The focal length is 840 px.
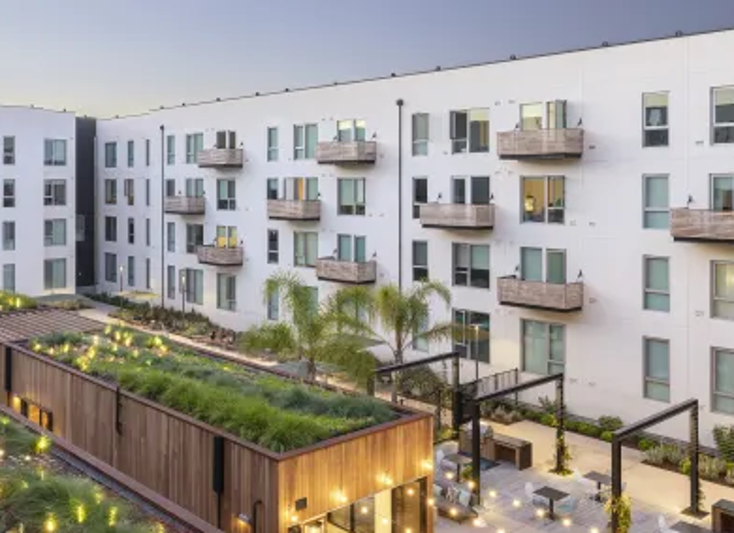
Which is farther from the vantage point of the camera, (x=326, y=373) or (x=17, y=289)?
(x=17, y=289)

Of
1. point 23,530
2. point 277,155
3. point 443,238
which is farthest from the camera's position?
point 277,155

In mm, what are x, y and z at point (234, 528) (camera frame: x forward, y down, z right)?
(11856, 3849, -1939)

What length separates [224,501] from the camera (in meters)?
12.1

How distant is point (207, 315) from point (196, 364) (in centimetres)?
2077

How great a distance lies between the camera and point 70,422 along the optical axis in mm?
15121

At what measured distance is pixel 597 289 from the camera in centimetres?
2424

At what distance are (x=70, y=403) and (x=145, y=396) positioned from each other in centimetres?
231

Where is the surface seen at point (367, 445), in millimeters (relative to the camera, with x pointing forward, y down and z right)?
(12699, 2719, -15)

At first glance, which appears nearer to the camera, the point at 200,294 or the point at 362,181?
the point at 362,181

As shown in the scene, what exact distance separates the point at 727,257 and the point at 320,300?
1343 cm

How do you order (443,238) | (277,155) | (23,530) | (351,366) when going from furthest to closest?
1. (277,155)
2. (443,238)
3. (351,366)
4. (23,530)

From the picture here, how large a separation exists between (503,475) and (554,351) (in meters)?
7.08

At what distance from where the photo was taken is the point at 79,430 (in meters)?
14.8

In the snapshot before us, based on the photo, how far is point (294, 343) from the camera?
24812mm

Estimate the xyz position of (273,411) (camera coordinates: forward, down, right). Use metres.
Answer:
(12.42, 2.18, -1.41)

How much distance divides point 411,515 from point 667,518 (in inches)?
220

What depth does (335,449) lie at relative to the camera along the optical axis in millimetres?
12058

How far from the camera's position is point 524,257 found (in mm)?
25871

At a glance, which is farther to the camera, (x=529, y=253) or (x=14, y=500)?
(x=529, y=253)

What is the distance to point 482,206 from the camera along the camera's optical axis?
26.2 metres

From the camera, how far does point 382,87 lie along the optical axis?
2974 centimetres

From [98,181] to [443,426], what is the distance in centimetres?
2856
